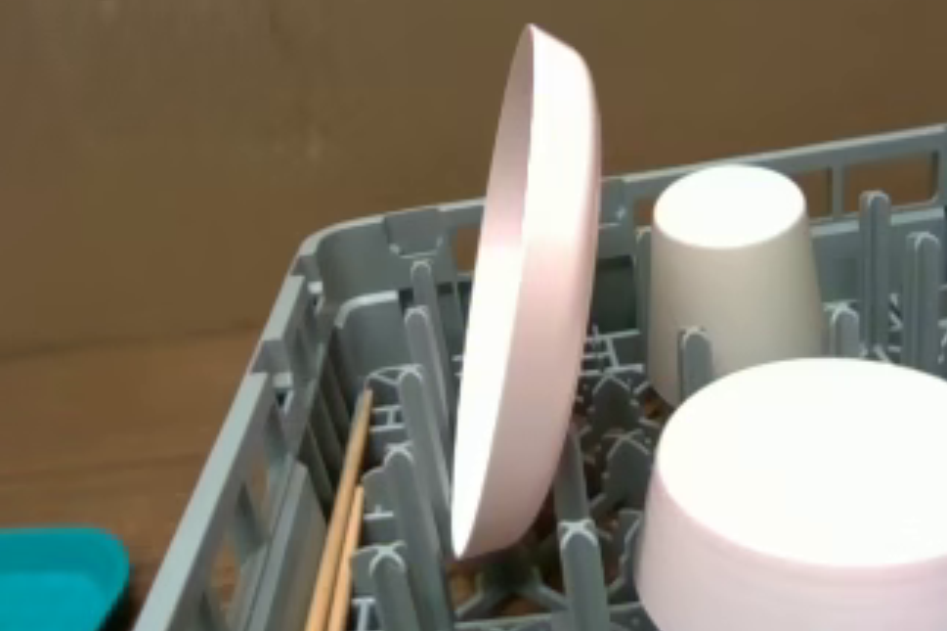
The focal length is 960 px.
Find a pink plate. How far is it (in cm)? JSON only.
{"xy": [526, 330], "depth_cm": 25.4}
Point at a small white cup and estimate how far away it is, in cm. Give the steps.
Position in the image: (734, 256)
Edges: (652, 284), (816, 284)
Size in the image = 816 - 652 = 164 px
Actual size: about 6.2 cm
Distance from the camera = focal length * actual size / size in the image = 960 * 6.2 / 164 = 36.3 cm
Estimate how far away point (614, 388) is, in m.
0.44
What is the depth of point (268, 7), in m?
0.56
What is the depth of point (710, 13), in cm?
54.2
